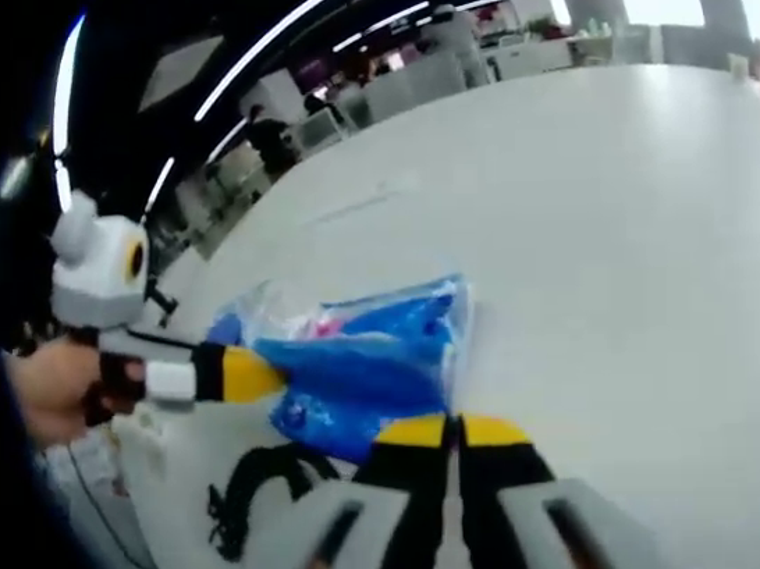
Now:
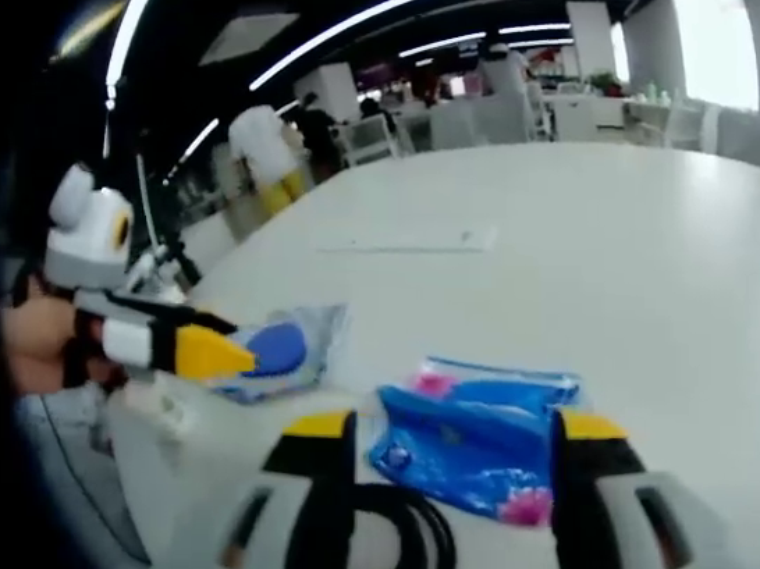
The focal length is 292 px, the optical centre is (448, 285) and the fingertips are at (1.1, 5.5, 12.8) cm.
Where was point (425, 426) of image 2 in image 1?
[315, 377]
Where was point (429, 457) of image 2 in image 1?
[318, 407]
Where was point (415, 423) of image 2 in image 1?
[306, 376]
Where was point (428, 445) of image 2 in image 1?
[316, 395]
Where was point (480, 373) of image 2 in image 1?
[369, 305]
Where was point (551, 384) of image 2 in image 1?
[431, 294]
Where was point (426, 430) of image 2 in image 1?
[317, 381]
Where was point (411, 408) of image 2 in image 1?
[294, 361]
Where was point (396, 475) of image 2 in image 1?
[293, 432]
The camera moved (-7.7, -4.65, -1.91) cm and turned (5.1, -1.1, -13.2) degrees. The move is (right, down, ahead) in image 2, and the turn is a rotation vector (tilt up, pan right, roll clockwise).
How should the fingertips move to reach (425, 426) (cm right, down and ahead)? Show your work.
In image 1: (315, 377)
Lens distortion: too large to triangulate
Depth ~ 17.4 cm
Right of the camera ~ -1.5 cm
Down from the camera ~ 9.2 cm
From the fingertips = (right, down, depth) - fingertips = (-1.5, 9.2, 17.4) - (1.1, 5.5, 12.8) = (-2.6, 3.7, 4.6) cm
Between the fingers? no
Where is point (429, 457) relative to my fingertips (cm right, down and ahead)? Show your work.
In image 1: (318, 407)
Lens distortion: too large to triangulate
Depth ~ 16.5 cm
Right of the camera ~ -1.2 cm
Down from the camera ~ 11.1 cm
From the fingertips = (right, down, depth) - fingertips = (-1.2, 11.1, 16.5) - (1.1, 5.5, 12.8) = (-2.3, 5.6, 3.7) cm
Between the fingers? no
